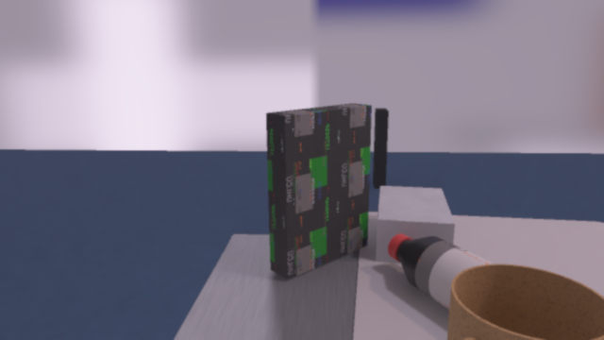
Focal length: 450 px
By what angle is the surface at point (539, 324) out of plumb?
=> approx. 0 deg
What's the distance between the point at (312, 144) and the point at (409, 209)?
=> approx. 16.1 centimeters
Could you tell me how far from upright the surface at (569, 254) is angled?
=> approx. 90 deg
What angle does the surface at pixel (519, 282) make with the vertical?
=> approx. 0 deg
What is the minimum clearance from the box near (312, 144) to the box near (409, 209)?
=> approx. 1.2 centimeters
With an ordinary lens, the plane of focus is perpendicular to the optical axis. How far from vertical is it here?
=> approx. 14 deg
